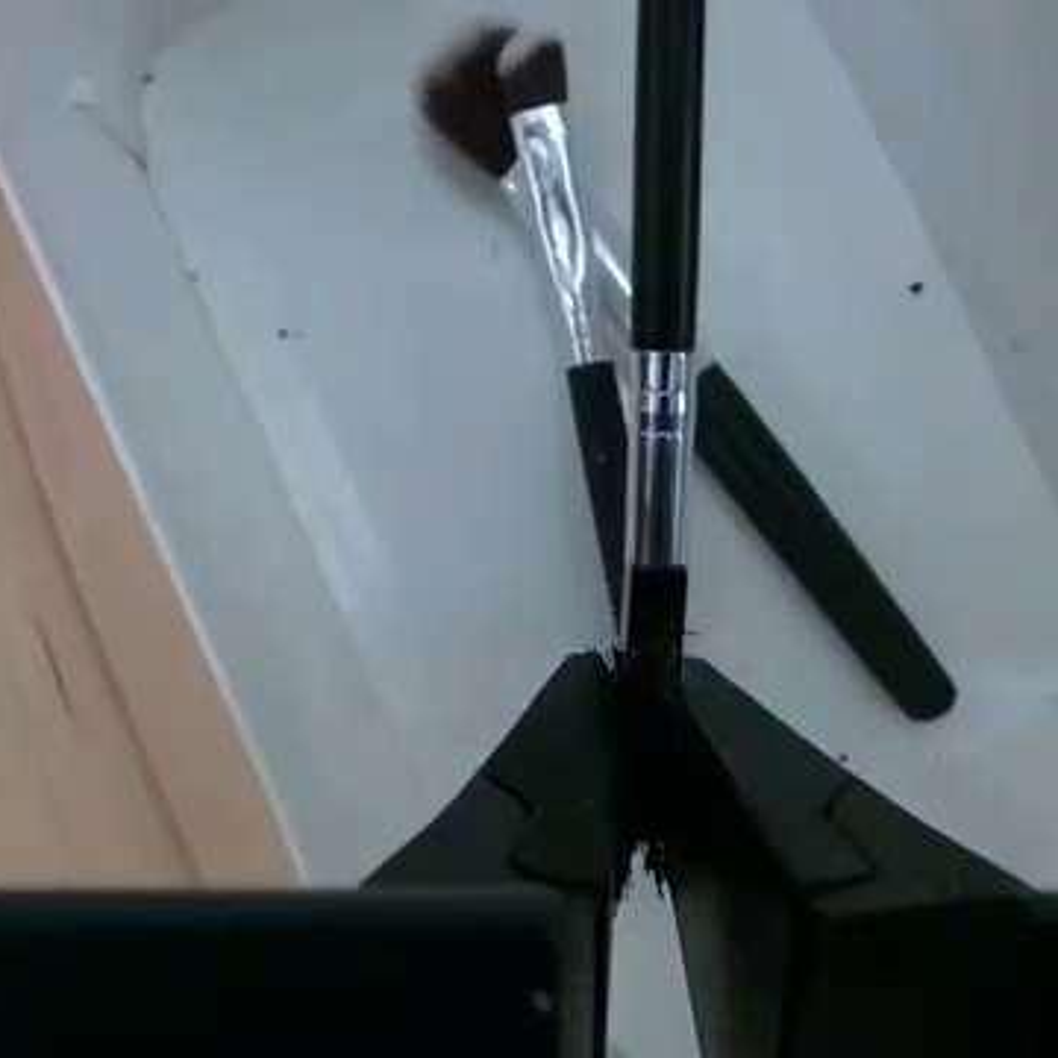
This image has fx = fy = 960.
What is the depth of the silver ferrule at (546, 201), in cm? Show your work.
Real size ≈ 4.6 cm
Endpoints: (528, 109), (579, 363)
Size in pixels = √((579 − 528)² + (363 − 109)²) = 259 px
Depth = focal length × real size / size in pixels = 960 × 4.6 / 259 = 17.1 cm
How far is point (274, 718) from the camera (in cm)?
17.3
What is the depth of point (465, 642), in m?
0.170
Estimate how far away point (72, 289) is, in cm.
17.8
